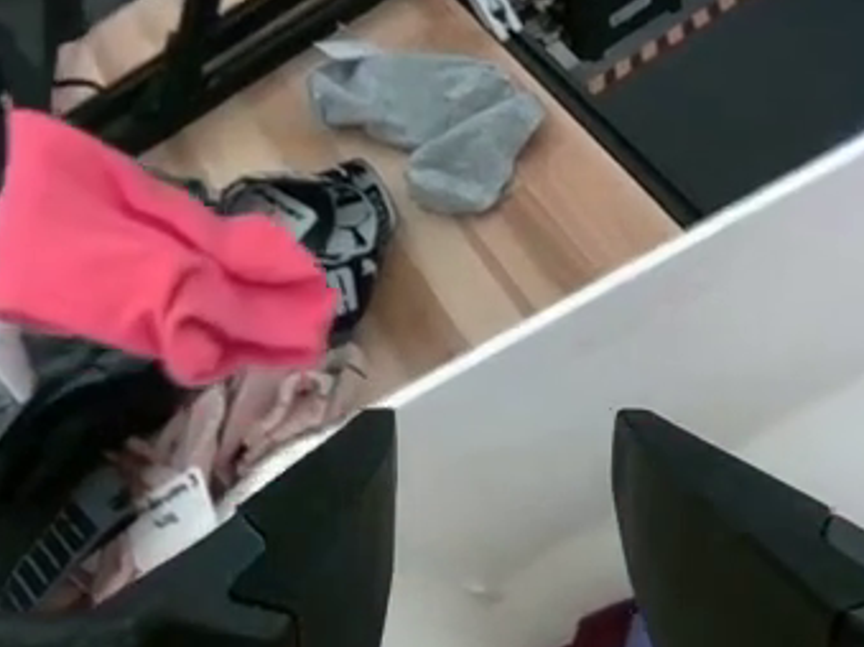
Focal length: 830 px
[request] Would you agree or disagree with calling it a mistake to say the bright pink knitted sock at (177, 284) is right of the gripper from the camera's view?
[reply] agree
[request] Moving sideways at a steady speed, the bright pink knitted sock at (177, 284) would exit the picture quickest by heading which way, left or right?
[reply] left
